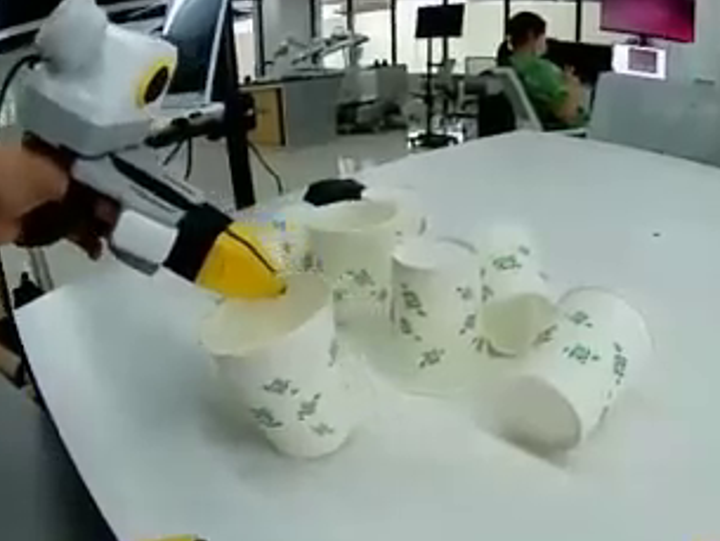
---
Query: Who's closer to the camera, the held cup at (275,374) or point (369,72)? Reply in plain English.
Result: Out of the held cup at (275,374) and point (369,72), closest to the camera is the held cup at (275,374).
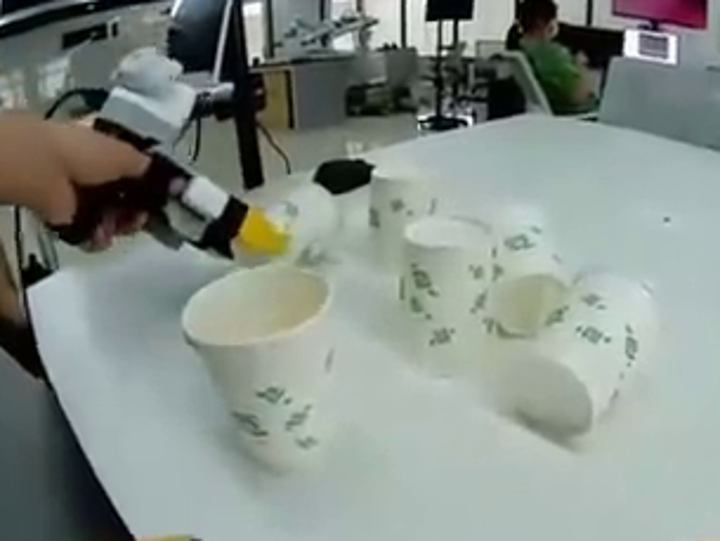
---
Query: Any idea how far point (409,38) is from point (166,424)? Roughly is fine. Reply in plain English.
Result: Measured in 3D, the distance from point (409,38) to point (166,424) is 19 feet.
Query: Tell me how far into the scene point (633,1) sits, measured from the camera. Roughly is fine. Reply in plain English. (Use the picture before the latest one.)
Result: Looking through the camera, point (633,1) is about 8 feet away.
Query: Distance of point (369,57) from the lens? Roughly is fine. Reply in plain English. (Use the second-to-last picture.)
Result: From where the picture was taken, point (369,57) is about 18 feet away.
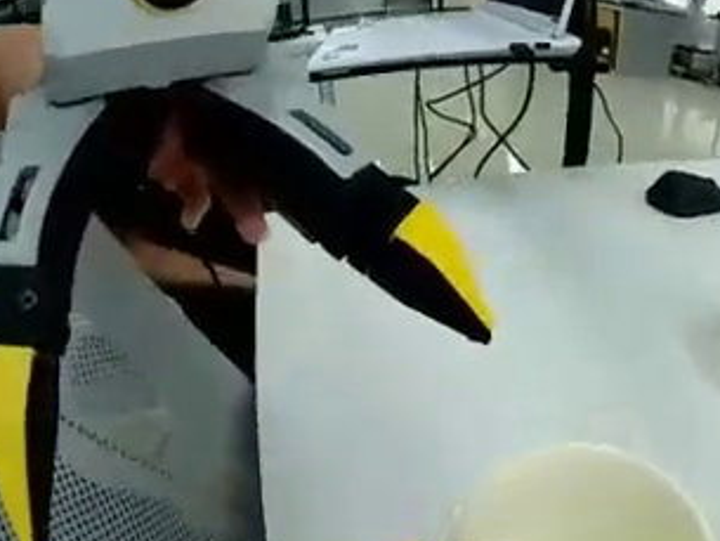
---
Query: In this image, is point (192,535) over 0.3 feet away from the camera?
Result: yep
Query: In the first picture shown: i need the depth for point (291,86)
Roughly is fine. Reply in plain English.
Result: The depth at point (291,86) is 15 feet.
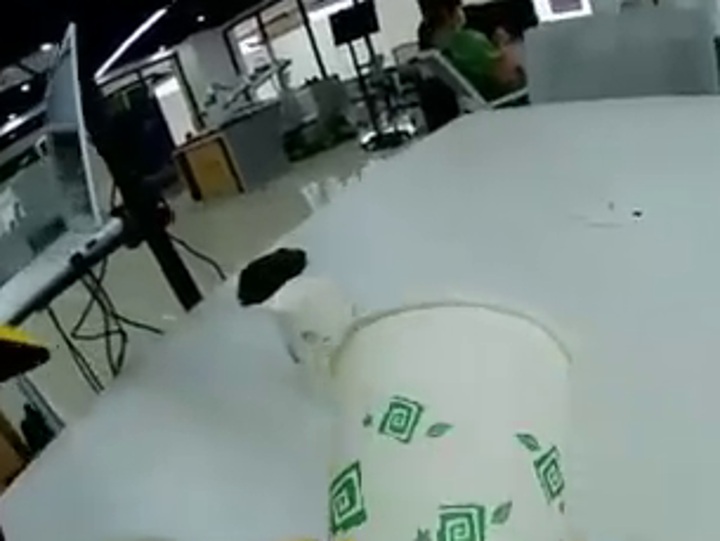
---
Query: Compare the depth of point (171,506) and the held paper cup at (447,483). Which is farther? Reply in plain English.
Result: Depth comparison of point (171,506) and the held paper cup at (447,483): the farther is point (171,506).
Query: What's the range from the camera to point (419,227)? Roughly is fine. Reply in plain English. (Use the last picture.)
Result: The estimated depth of point (419,227) from the camera is 2 feet.
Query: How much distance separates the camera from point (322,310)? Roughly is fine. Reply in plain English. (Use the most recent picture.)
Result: The estimated depth of point (322,310) from the camera is 1 foot.
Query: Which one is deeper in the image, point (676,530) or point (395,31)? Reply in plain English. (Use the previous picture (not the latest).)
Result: In terms of distance to the camera, between point (395,31) and point (676,530) the larger belongs to point (395,31).
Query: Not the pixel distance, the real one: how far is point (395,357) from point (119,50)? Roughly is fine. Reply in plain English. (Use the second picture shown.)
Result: The distance from point (395,357) to point (119,50) is 19 feet.
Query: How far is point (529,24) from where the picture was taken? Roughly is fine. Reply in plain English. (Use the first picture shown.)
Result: Seen from the camera, point (529,24) lies at a depth of 7 feet.
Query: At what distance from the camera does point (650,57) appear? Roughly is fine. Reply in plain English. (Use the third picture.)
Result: The depth of point (650,57) is 13 feet.
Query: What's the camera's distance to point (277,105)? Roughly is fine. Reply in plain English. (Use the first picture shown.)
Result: Relative to the camera, point (277,105) sits at a depth of 16 feet.
